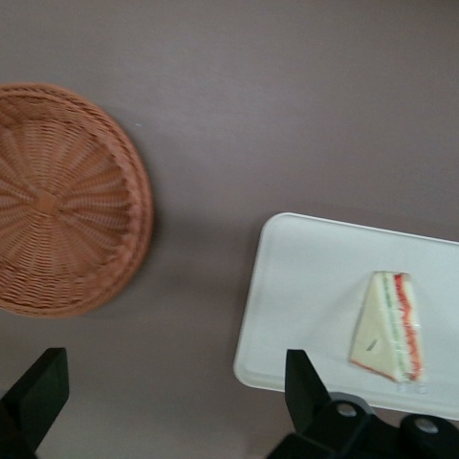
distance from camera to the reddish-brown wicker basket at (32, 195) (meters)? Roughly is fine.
around 0.50 meters
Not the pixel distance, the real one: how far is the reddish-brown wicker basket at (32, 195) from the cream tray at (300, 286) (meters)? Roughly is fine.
around 0.39 meters
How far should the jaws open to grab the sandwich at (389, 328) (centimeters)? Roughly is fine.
around 9 centimeters
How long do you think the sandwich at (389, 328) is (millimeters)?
around 143 millimeters
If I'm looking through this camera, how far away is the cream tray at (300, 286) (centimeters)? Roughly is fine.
around 53 centimeters
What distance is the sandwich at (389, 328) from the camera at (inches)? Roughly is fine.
around 19 inches
